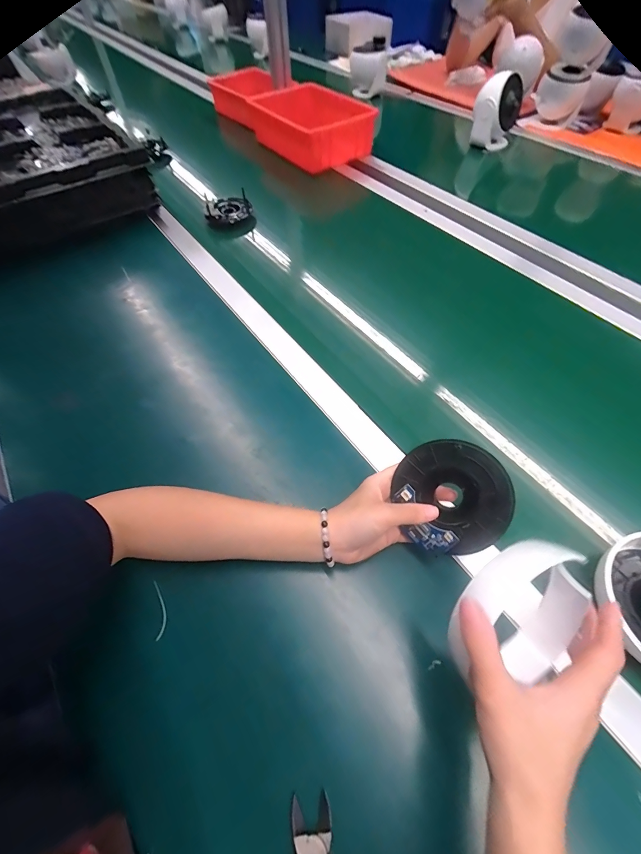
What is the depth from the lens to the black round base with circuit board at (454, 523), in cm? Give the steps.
Edge pixels: (389, 497), (515, 497)
Physical size parallel to the image plane ≈ 11.4 cm
Size in the image = 515 - 389 = 126 px
Focal length ≈ 340 px
Depth = focal length × physical size / size in the image = 340 × 11.4 / 126 = 30.8 cm
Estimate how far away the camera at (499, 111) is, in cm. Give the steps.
Edge pixels: (508, 70), (484, 149)
Physical size parallel to the image plane ≈ 20.3 cm
Size in the image = √((508 - 484)² + (149 - 70)²) = 83 px
Depth = focal length × physical size / size in the image = 340 × 20.3 / 83 = 83.2 cm
